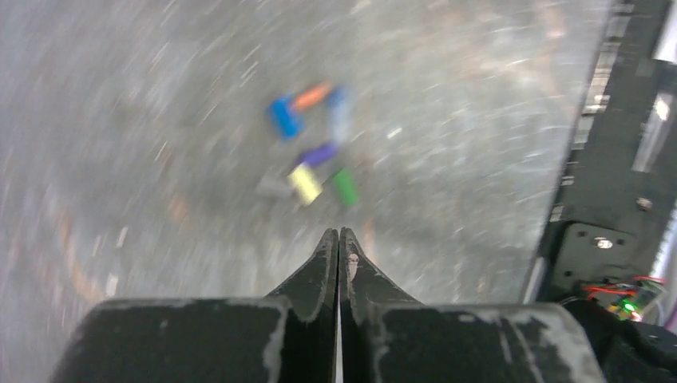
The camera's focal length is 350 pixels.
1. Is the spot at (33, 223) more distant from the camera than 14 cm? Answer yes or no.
yes
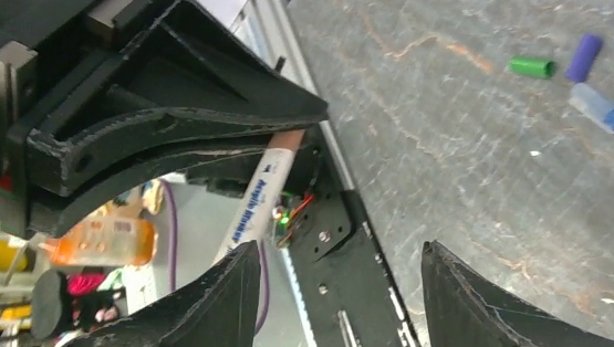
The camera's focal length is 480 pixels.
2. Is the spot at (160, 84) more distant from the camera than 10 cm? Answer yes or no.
yes
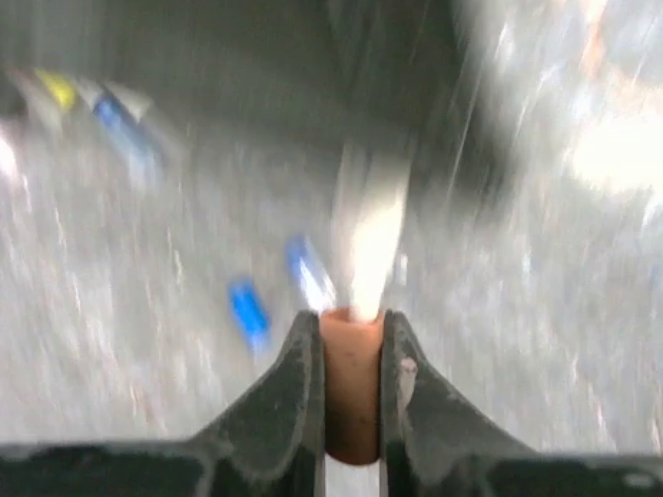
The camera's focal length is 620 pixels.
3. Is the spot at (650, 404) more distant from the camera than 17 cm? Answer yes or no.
yes
